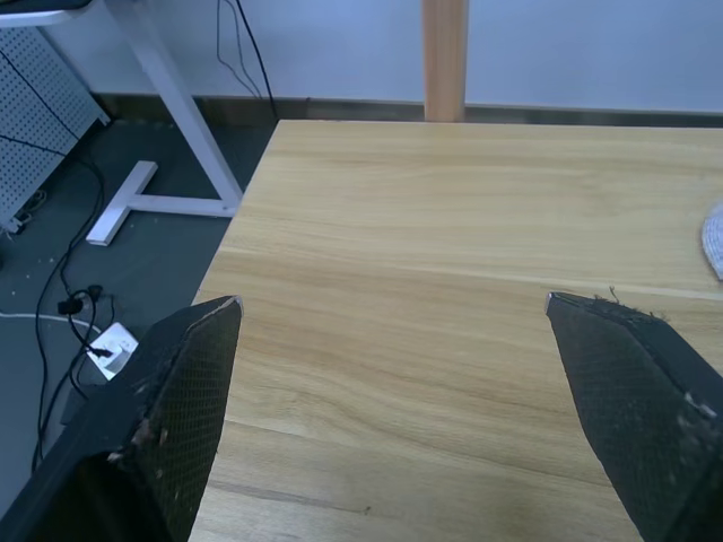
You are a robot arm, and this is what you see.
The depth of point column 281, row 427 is 17.0 centimeters.
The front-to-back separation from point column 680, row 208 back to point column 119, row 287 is 85.5 centimeters.
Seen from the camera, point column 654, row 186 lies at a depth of 21.0 centimeters.
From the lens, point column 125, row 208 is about 116.6 centimeters away.
